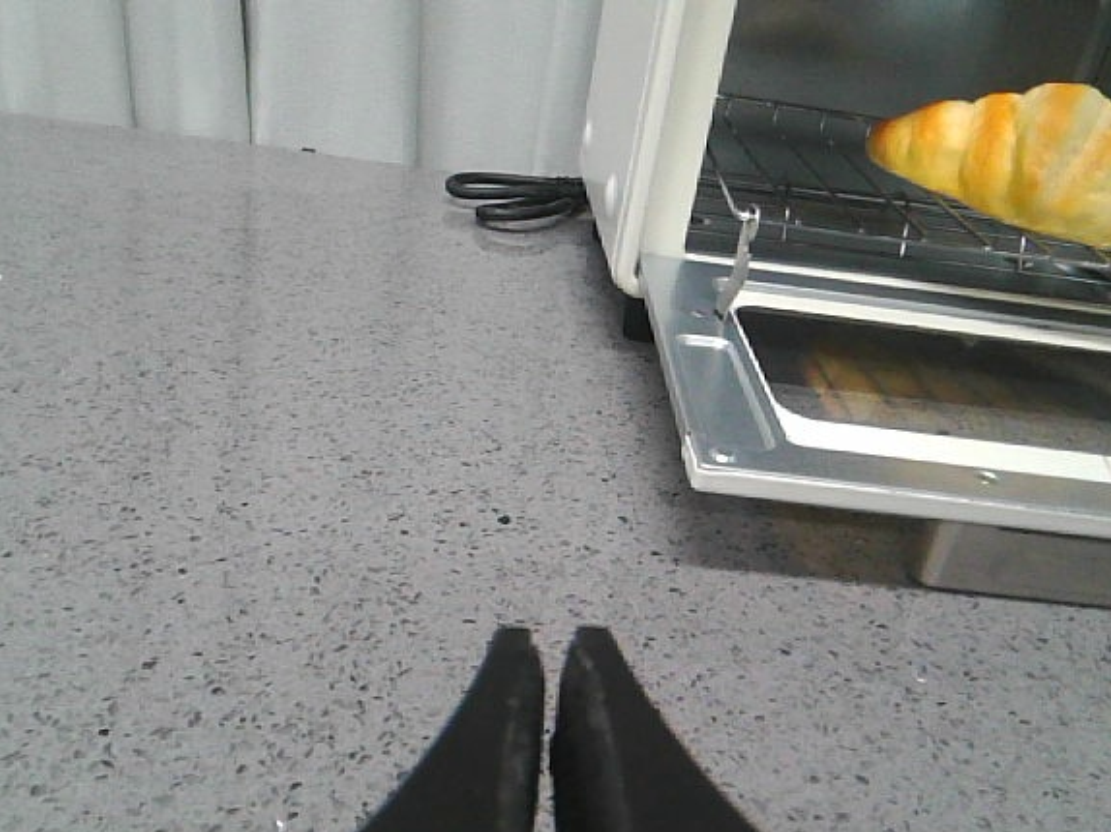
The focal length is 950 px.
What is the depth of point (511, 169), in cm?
64.9
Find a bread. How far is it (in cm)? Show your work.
Location: (1040, 165)
Edges: (1014, 227), (1048, 84)
Apparent span = sqrt((1048 - 1014)^2 + (227 - 84)^2) = 147 px
True span: about 5.3 cm
Depth = focal length * true span / apparent span = 950 * 5.3 / 147 = 34.3 cm
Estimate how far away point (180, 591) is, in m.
0.23
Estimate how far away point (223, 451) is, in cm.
28.7
